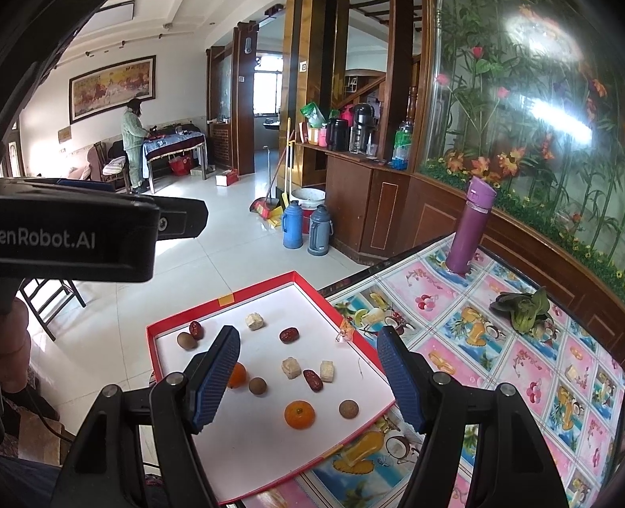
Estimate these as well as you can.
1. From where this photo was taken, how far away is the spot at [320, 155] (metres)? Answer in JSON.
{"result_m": 2.107}
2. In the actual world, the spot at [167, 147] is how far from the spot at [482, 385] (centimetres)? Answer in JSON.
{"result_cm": 371.4}
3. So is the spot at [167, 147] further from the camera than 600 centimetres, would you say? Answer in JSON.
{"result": false}
